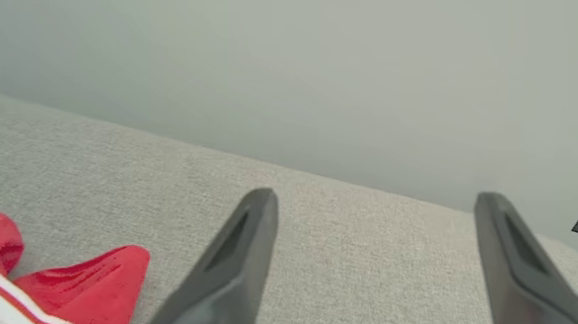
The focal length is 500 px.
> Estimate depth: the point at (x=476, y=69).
From where the picture was taken, the point at (x=476, y=69) is about 20.3 inches away.
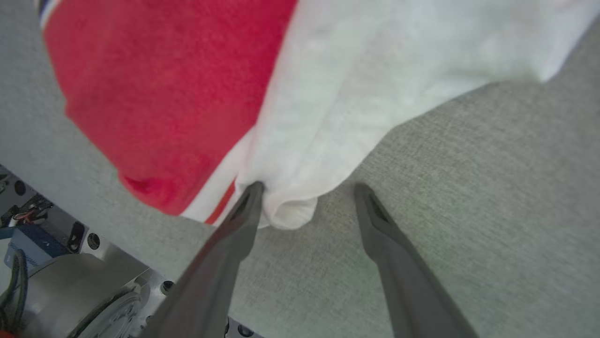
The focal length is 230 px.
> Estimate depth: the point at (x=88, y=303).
From where the picture was taken, the point at (x=88, y=303) is about 9.9 inches away.
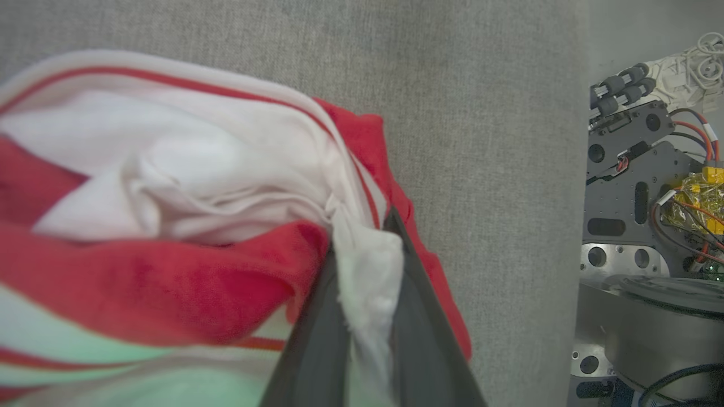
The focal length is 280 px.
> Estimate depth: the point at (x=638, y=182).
From where the picture was taken, the point at (x=638, y=182) is about 13.8 inches away.
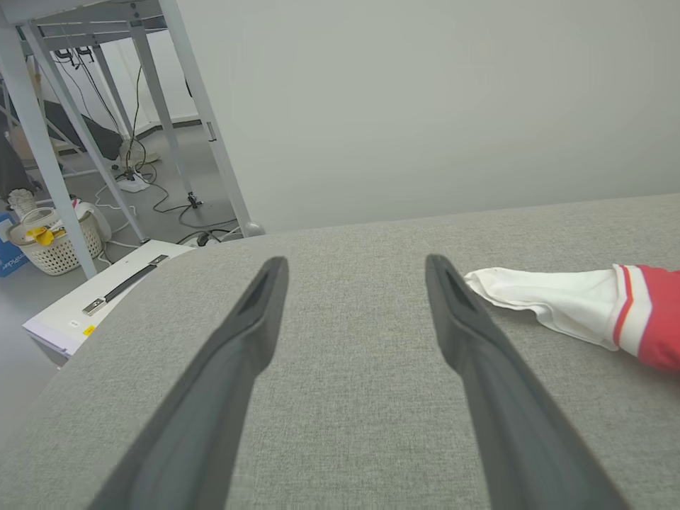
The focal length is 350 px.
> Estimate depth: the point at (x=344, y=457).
From where the picture was taken, the point at (x=344, y=457) is about 7.4 inches away.
